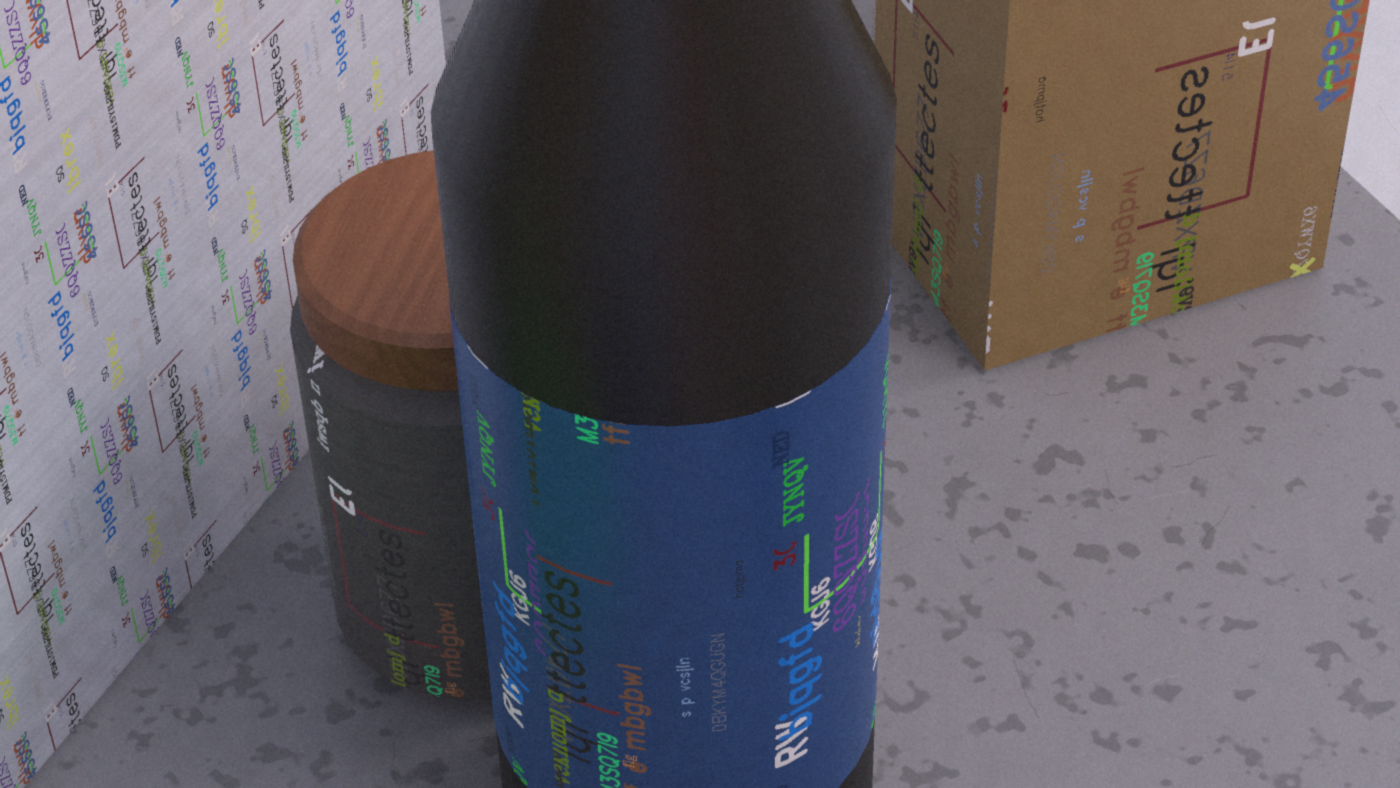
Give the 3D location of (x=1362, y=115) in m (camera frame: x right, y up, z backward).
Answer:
(0.485, 0.204, -2.030)

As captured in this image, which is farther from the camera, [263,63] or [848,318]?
[263,63]

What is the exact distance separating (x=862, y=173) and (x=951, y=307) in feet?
0.83

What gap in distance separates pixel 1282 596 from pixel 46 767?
10.79 inches

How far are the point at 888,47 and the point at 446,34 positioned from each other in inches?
6.34

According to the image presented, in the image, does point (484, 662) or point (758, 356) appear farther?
point (484, 662)

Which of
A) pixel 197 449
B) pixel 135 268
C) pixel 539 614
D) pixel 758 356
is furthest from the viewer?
pixel 197 449

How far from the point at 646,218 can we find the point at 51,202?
0.16 m

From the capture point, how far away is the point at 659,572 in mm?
472

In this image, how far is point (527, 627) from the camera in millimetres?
498

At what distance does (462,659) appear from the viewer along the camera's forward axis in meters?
0.59

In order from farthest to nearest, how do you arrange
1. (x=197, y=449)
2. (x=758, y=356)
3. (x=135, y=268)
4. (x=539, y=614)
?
(x=197, y=449)
(x=135, y=268)
(x=539, y=614)
(x=758, y=356)

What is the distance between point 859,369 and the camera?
46.3cm

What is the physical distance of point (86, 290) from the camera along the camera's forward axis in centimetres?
55.4

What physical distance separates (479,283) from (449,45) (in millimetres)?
345

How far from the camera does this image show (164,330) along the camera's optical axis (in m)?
0.58

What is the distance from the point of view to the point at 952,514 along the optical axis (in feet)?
2.11

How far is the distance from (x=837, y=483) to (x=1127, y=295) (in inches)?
8.82

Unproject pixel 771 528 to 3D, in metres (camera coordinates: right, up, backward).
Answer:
(0.012, -0.023, -0.470)

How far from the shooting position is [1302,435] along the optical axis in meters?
0.66

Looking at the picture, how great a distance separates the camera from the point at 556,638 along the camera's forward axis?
0.49m

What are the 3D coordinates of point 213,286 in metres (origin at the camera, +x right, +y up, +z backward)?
(-0.105, 0.023, -0.598)

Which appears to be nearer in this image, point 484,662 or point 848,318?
point 848,318
